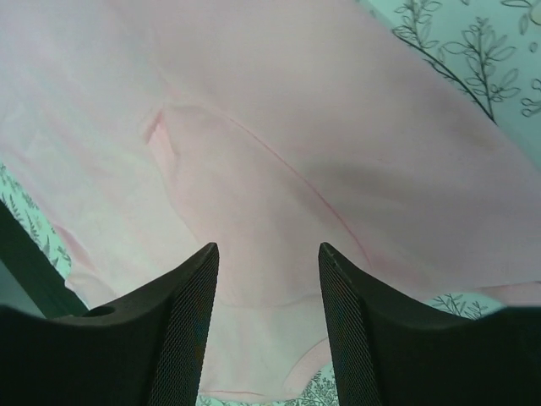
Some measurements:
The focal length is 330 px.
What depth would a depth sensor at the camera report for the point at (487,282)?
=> 16.0 centimeters.
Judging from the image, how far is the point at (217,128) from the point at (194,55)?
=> 4.5 centimeters.
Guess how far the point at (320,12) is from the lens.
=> 15.6 centimeters.
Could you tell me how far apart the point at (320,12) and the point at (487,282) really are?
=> 15.3 centimeters.
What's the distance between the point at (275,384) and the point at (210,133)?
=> 20.2 centimeters.
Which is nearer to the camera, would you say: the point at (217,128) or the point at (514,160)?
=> The point at (514,160).
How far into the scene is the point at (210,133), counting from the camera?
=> 21.3 centimeters.
